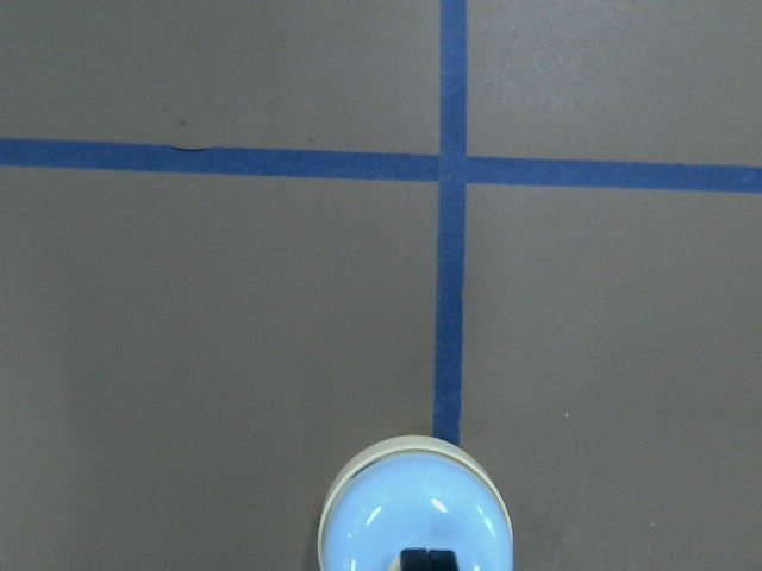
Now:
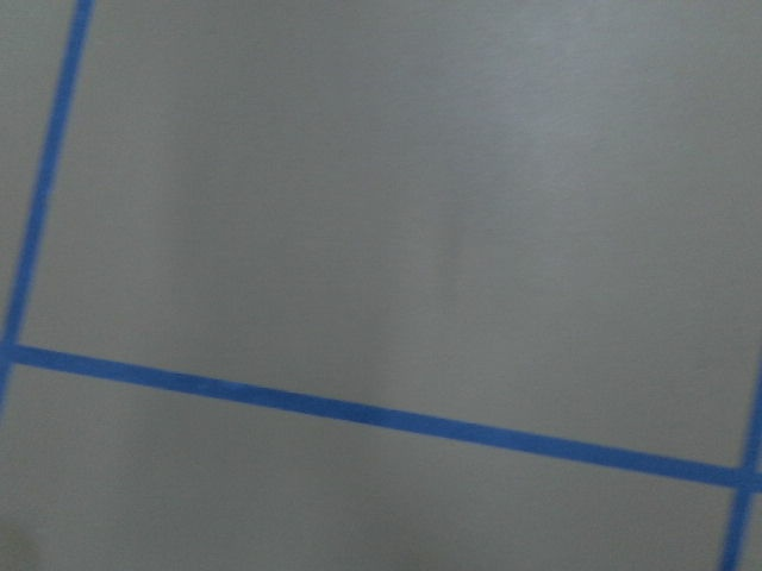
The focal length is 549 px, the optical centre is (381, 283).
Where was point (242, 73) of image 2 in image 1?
out of view
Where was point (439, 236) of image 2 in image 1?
out of view
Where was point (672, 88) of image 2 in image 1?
out of view
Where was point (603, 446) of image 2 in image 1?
out of view
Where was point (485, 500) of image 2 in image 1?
out of view
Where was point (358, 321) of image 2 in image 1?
out of view
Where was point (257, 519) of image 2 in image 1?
out of view
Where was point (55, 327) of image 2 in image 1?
[514, 124]
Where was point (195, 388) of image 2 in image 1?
[731, 185]
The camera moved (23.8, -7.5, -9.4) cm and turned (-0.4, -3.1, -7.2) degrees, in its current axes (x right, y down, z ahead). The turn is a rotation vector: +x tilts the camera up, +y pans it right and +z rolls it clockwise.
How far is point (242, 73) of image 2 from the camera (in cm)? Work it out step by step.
Same point in image 1: out of view, so can't triangulate
Estimated depth ≈ 29.4 cm
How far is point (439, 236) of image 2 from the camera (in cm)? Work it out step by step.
Same point in image 1: out of view, so can't triangulate
Estimated depth ≈ 28.7 cm
